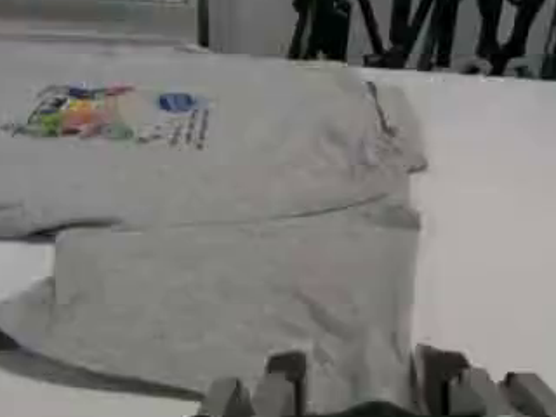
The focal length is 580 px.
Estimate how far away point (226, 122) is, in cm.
47.3
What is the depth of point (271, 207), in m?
0.354
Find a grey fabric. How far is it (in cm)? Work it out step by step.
Location: (167, 306)
Edge pixels: (10, 337), (410, 301)
Size in pixels = sqrt((410 - 10)^2 + (337 - 301)^2) = 402 px
True size: about 17.2 cm
Distance from the camera = focal length * true size / size in pixels = 580 * 17.2 / 402 = 24.8 cm
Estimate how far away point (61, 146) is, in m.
0.402
